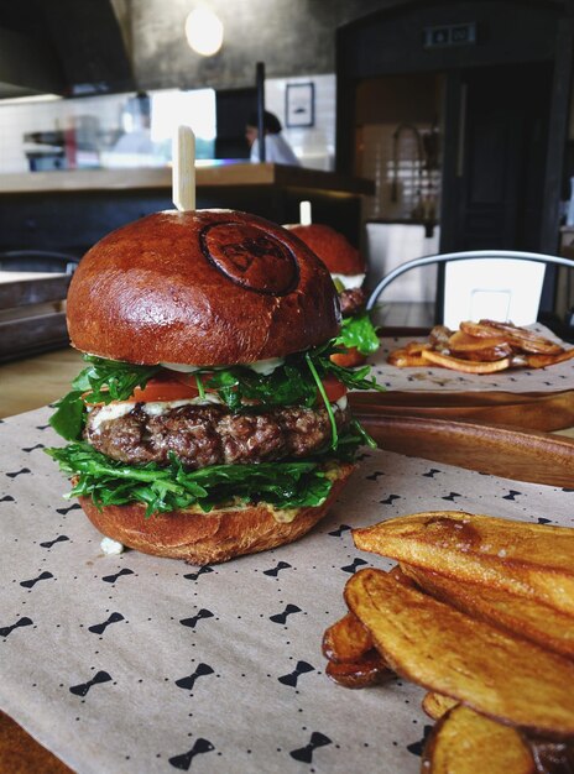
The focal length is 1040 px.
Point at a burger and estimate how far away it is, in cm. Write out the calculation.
Pixel: (207, 386)
Edges: (197, 210), (214, 561)
Size in the image = √((214 - 197)² + (561 - 210)²) = 351 px
True size ≈ 13.8 cm
Depth = focal length · true size / size in the image = 1040 · 13.8 / 351 = 40.9 cm
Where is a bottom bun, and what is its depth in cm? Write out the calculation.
Pixel: (210, 526)
Edges: (102, 533), (327, 511)
Size in the image = √((327 - 102)² + (533 - 511)²) = 226 px
True size ≈ 8.9 cm
Depth = focal length · true size / size in the image = 1040 · 8.9 / 226 = 41.0 cm
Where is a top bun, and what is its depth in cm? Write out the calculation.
Pixel: (201, 292)
Edges: (69, 294), (334, 289)
Size in the image = √((334 - 69)² + (294 - 289)²) = 265 px
True size ≈ 10.1 cm
Depth = focal length · true size / size in the image = 1040 · 10.1 / 265 = 39.6 cm
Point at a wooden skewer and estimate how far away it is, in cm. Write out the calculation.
Pixel: (184, 170)
Edges: (183, 126), (184, 212)
Size in the image = √((184 - 183)² + (212 - 126)²) = 86 px
True size ≈ 3.5 cm
Depth = focal length · true size / size in the image = 1040 · 3.5 / 86 = 42.3 cm
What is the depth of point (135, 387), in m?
0.412
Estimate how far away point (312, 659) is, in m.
0.351
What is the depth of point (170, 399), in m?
0.414
